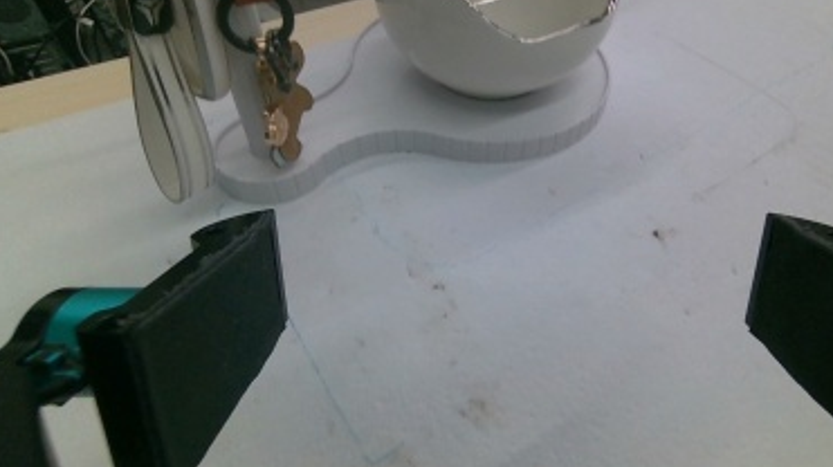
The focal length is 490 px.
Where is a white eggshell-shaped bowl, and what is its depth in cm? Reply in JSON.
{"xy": [497, 3], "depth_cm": 30.9}
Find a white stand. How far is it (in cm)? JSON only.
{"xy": [391, 113], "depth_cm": 27.3}
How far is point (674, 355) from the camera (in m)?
0.202
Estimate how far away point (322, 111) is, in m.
0.272
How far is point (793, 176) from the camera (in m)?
0.282
